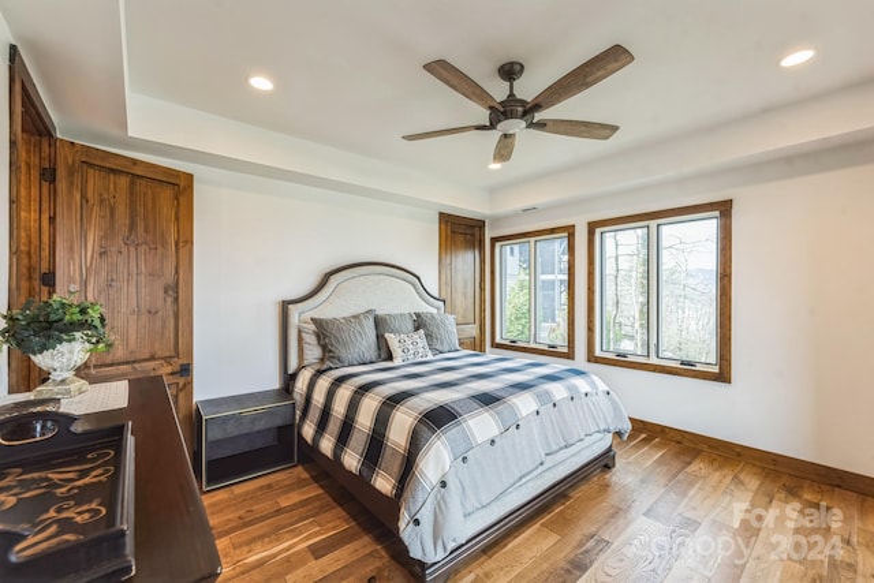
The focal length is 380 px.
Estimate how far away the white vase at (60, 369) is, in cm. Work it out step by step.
Endpoints: (29, 356), (89, 356)
True size ≈ 22.7 cm
Apparent size = 89 - 29 = 60 px
Distance = focal length * true size / apparent size = 380 * 22.7 / 60 = 143.8 cm
